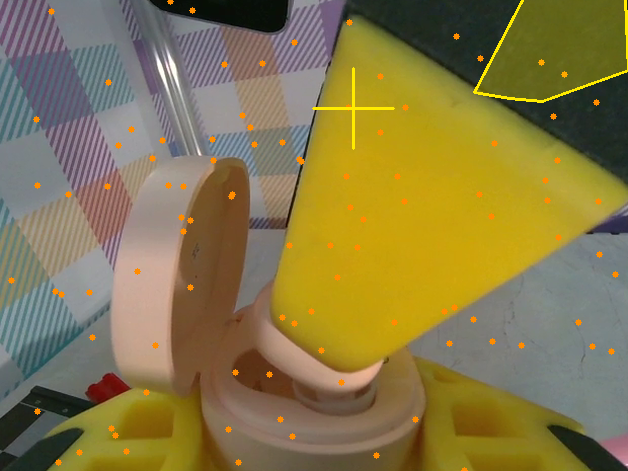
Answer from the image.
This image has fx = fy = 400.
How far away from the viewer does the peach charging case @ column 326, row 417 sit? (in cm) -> Estimated at 5.4 centimeters.
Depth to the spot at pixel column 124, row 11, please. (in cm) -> About 63.5 centimeters from the camera.
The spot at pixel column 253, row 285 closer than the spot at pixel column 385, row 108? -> no
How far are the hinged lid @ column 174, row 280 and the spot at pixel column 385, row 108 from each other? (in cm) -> roughly 3.1 centimeters
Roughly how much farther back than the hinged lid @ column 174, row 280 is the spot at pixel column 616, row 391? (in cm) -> By about 28.0 centimeters.
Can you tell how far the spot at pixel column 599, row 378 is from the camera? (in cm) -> I'd estimate 34.1 centimeters.
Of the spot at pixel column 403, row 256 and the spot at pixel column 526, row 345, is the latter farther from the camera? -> yes
